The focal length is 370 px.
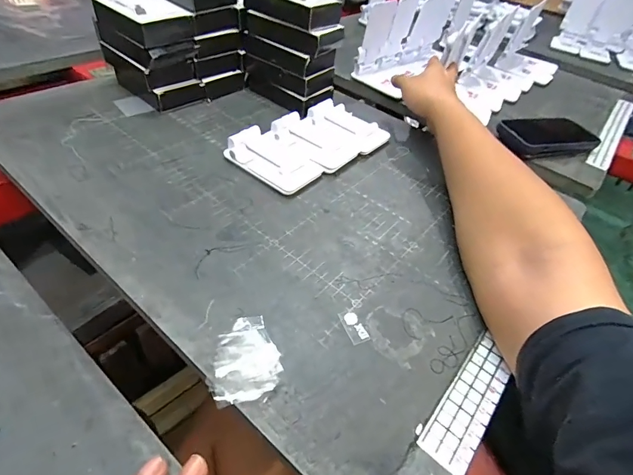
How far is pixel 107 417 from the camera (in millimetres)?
232

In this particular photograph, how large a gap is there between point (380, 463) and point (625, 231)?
2.13 meters

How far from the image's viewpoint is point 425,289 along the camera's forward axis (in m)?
0.34

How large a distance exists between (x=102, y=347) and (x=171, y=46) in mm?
425

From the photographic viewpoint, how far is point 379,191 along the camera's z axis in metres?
0.43

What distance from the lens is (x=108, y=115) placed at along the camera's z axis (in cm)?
47.7

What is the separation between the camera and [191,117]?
0.50 m

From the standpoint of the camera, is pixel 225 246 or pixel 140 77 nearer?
pixel 225 246

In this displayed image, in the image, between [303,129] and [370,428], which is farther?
[303,129]

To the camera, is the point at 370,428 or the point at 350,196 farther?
the point at 350,196

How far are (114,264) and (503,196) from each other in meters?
0.34

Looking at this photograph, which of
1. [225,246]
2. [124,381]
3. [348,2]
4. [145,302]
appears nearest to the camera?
[145,302]

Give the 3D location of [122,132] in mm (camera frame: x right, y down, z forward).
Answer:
(-242, -131, 456)

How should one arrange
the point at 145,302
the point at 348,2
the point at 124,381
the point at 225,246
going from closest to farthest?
the point at 145,302
the point at 225,246
the point at 124,381
the point at 348,2

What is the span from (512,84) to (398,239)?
52.0 centimetres

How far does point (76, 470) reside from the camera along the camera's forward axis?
0.698 ft

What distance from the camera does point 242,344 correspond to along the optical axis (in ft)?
0.90

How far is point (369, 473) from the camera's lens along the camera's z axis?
22.7cm

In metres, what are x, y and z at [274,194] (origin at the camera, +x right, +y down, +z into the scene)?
(-0.046, -0.047, 0.402)

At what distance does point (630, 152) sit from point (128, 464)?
79.3cm

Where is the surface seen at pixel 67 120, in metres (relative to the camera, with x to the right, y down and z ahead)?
(-0.312, -0.146, 0.459)

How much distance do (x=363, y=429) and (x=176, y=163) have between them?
33.9 centimetres

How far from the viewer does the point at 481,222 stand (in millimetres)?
329
